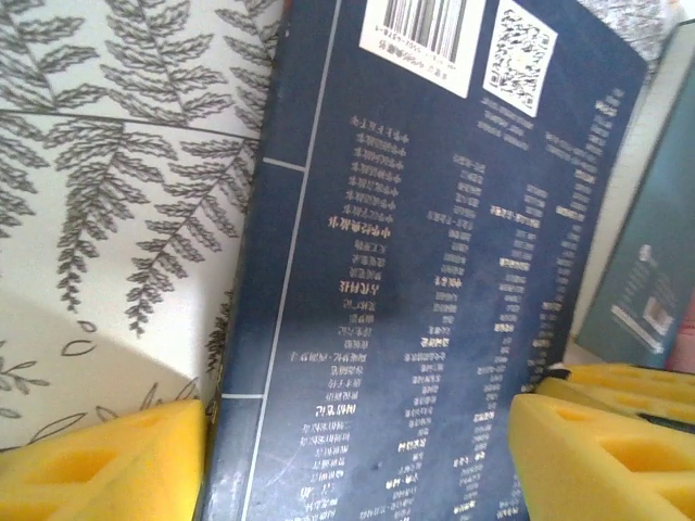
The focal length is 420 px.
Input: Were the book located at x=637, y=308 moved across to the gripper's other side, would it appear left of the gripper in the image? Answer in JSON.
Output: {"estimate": "yes"}
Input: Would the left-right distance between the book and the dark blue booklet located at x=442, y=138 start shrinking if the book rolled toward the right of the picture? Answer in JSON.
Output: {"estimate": "no"}
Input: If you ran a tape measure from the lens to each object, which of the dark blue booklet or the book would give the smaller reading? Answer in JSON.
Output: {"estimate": "the dark blue booklet"}
